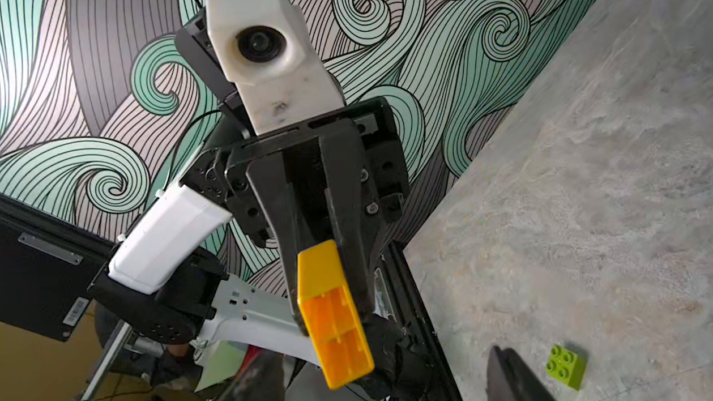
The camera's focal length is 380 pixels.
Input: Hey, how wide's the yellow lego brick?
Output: About 17 millimetres, judging by the image.
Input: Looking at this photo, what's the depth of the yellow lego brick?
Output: Its depth is about 131 millimetres.
